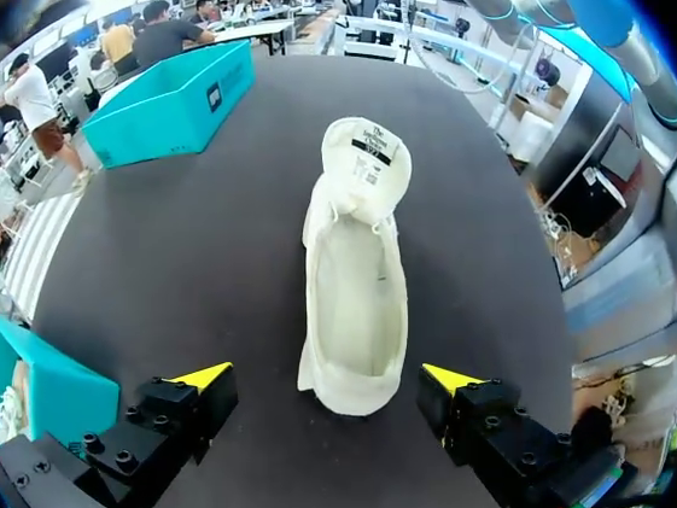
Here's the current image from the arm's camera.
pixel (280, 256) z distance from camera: 0.30 m
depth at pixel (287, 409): 0.22 m
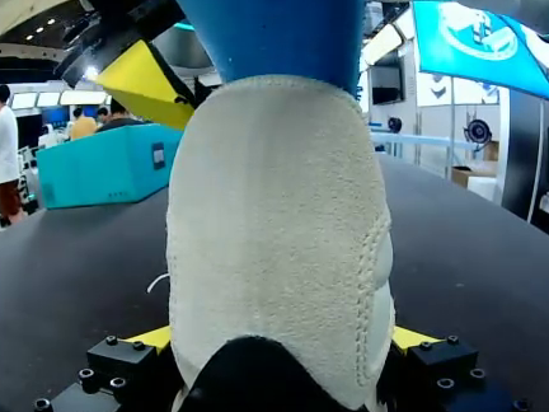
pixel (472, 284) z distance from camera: 0.17 m
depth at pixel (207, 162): 0.06 m
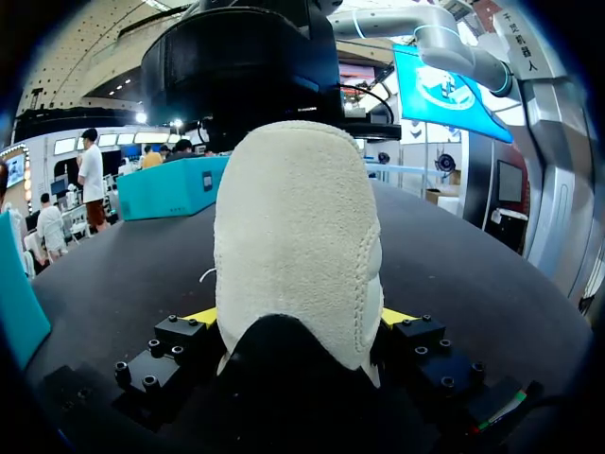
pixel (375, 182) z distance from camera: 0.85 m
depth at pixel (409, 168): 2.02 m
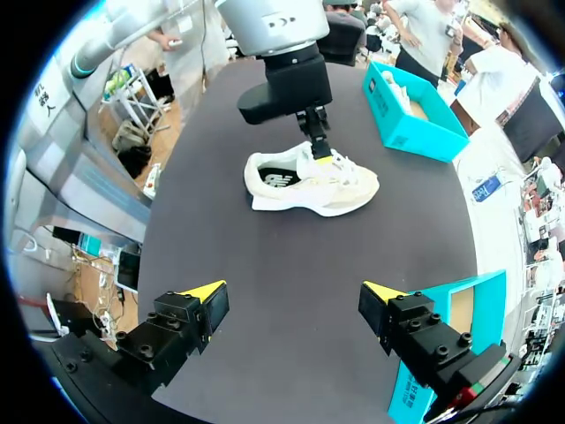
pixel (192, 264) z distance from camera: 0.35 m
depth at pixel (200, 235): 0.37 m
